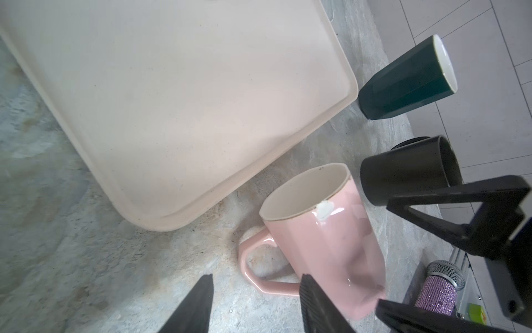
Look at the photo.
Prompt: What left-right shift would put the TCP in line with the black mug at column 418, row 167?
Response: For the black mug at column 418, row 167: 0.206 metres to the right.

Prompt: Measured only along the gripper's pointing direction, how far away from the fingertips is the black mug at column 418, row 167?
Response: The black mug at column 418, row 167 is 0.154 metres ahead.

